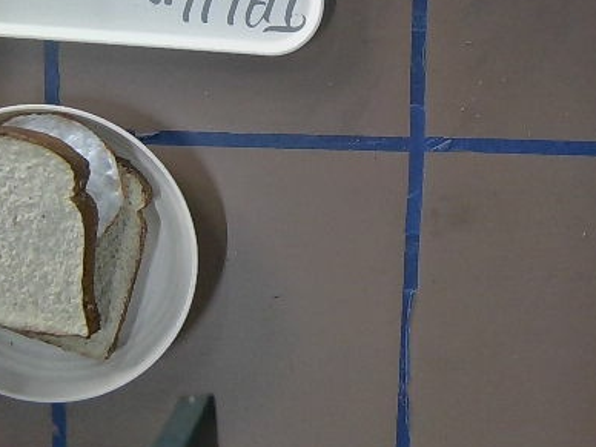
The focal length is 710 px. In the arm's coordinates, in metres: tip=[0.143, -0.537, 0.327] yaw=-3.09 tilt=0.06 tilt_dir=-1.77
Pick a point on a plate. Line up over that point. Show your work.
Plate: pixel (20, 367)
Going straight down, the gripper lands at: (388, 207)
Offset right in the image ≈ -0.254 m
Offset up in the image ≈ -0.105 m
Image right, in the arm's axes = (cos(yaw), sin(yaw)) = (cos(-3.09), sin(-3.09)) = (-0.999, -0.052)
Image up, in the arm's axes = (-sin(yaw), cos(yaw)) = (0.052, -0.999)
Move = offset right × image right + offset up × image up = -0.254 × (-0.999, -0.052) + (-0.105) × (0.052, -0.999) = (0.248, 0.118) m
New position = tip + move = (0.143, -0.537) + (0.248, 0.118) = (0.391, -0.419) m
Distance to move = √(0.248² + 0.118²) = 0.275 m
Lined up already (within 0.02 m)? 0.275 ≥ 0.02, so no
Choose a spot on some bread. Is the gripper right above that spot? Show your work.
Bread: pixel (13, 214)
Going straight down, the gripper lands at: (388, 207)
Offset right in the image ≈ -0.235 m
Offset up in the image ≈ 0.006 m
Image right, in the arm's axes = (cos(yaw), sin(yaw)) = (cos(-3.09), sin(-3.09)) = (-0.999, -0.052)
Image up, in the arm's axes = (-sin(yaw), cos(yaw)) = (0.052, -0.999)
Move = offset right × image right + offset up × image up = -0.235 × (-0.999, -0.052) + 0.006 × (0.052, -0.999) = (0.235, 0.006) m
New position = tip + move = (0.143, -0.537) + (0.235, 0.006) = (0.378, -0.531) m
Distance to move = √(0.235² + 0.006²) = 0.235 m
Lined up (within 0.02 m)? 0.235 ≥ 0.02, so no
